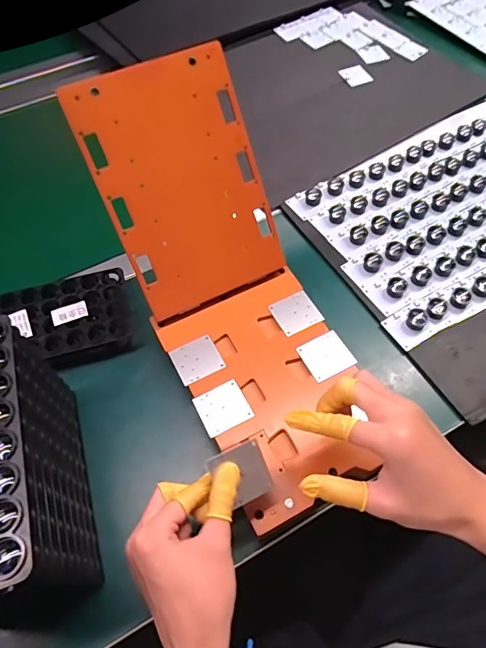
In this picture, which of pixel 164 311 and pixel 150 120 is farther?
pixel 164 311

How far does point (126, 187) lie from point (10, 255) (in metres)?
0.587

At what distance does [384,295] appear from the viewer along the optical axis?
1.755ft

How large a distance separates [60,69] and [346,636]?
1.009 meters

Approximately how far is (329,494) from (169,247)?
281mm

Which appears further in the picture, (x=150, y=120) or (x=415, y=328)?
(x=415, y=328)

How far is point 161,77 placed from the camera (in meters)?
0.417

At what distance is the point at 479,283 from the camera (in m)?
0.533

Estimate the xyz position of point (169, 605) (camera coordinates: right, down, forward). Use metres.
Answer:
(-0.050, 0.191, 0.307)

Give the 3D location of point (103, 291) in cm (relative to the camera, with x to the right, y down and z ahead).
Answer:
(-15.9, -3.7, 51.6)

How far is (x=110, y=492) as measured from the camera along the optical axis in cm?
44.2

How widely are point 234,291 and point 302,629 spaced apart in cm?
44.1

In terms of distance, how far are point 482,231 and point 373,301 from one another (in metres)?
0.180

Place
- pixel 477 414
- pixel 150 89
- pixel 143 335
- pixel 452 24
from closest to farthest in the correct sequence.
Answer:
pixel 150 89 → pixel 477 414 → pixel 143 335 → pixel 452 24

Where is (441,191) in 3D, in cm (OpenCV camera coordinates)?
(26.9, -17.9, 60.9)

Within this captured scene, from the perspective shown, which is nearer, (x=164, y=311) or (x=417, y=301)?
(x=164, y=311)

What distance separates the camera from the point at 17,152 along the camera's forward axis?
810 millimetres

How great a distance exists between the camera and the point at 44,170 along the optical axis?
0.842 m

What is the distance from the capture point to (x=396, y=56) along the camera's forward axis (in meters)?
0.783

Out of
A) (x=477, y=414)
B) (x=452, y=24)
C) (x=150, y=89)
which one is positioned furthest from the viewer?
(x=452, y=24)

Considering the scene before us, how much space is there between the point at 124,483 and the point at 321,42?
0.781 meters

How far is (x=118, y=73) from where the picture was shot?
0.404 metres

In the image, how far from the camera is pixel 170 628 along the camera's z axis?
30.7 cm
